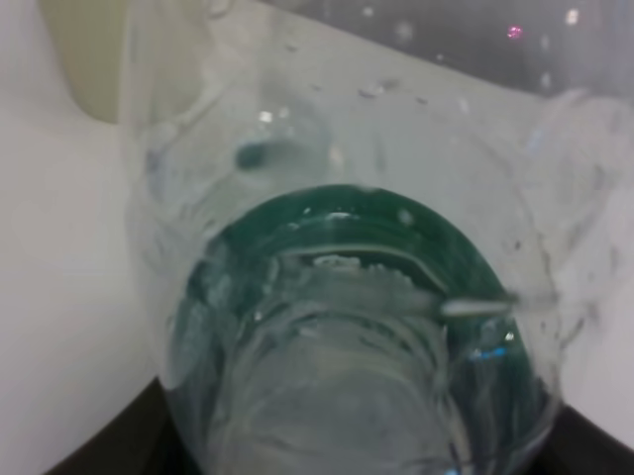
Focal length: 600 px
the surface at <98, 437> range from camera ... 9.2 centimetres
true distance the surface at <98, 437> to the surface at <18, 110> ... 19.4 centimetres
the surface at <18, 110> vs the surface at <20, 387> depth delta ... 8.9 centimetres
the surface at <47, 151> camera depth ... 22.9 centimetres
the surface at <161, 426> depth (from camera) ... 11.5 centimetres
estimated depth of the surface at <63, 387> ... 15.7 centimetres
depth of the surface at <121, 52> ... 23.0 centimetres
